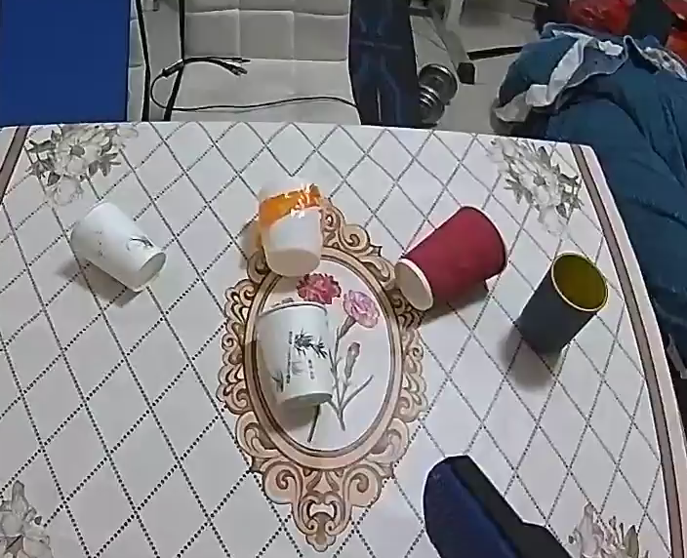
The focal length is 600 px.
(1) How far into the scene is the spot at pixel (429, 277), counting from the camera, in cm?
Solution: 64cm
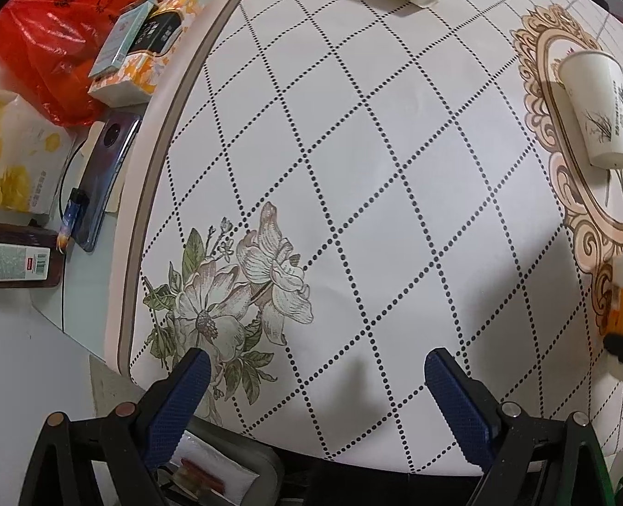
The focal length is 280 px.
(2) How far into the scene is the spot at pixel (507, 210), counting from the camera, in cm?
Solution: 17cm
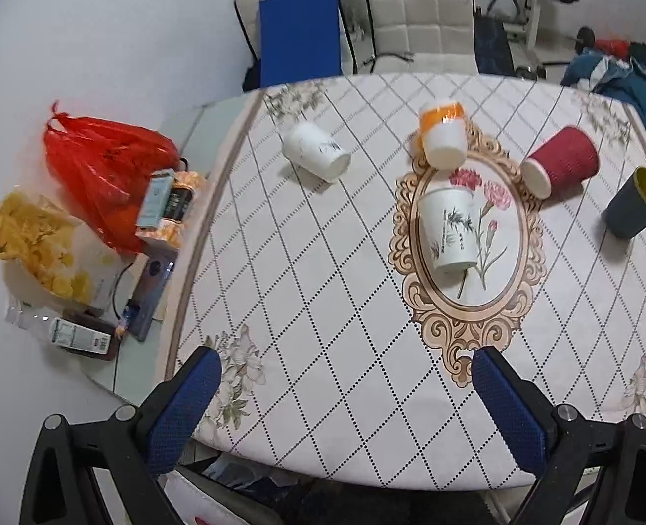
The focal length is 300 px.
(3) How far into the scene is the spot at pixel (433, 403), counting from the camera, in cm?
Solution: 32cm
